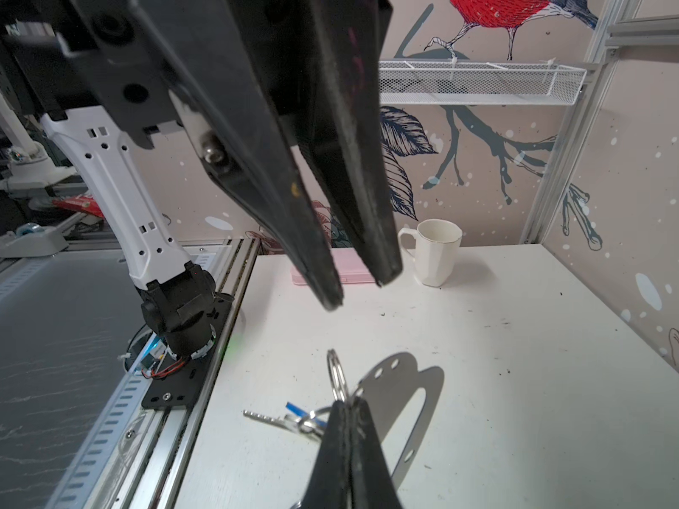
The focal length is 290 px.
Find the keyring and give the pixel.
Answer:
(335,373)

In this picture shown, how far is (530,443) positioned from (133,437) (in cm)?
50.4

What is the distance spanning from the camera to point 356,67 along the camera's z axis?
76 mm

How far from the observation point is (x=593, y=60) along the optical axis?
542mm

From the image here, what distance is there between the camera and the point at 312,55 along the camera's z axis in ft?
0.272

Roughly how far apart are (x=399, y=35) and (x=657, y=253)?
1.931 feet

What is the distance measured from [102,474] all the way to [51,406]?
14.5 cm

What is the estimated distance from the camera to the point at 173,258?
1.256 ft

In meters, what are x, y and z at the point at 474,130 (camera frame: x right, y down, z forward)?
(0.303, -0.260, 0.624)

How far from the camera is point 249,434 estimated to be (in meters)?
0.377

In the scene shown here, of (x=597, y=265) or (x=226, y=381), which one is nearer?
(x=226, y=381)

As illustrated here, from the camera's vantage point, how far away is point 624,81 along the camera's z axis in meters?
0.515

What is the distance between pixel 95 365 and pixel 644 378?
83.7cm

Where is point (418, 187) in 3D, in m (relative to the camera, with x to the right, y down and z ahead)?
(0.193, -0.154, 0.689)

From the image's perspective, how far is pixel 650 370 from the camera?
1.391 feet

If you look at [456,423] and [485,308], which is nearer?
[456,423]

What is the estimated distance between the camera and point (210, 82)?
65 millimetres

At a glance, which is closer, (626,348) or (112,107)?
(112,107)
